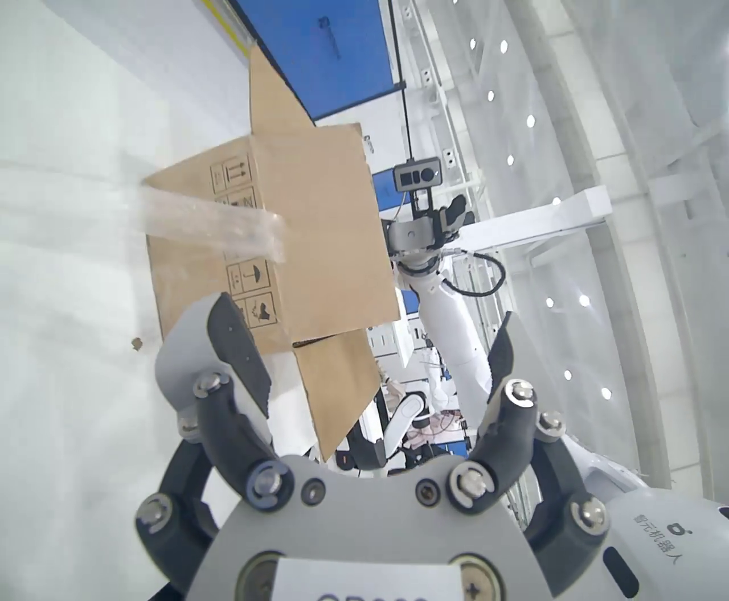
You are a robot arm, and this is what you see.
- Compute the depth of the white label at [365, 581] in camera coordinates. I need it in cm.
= 4.9
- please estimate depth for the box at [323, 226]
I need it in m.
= 0.299
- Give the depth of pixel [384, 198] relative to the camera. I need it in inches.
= 195.4
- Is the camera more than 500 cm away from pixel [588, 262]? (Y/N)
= Y
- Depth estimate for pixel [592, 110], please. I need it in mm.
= 5188
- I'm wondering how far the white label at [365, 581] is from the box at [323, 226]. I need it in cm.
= 28.8
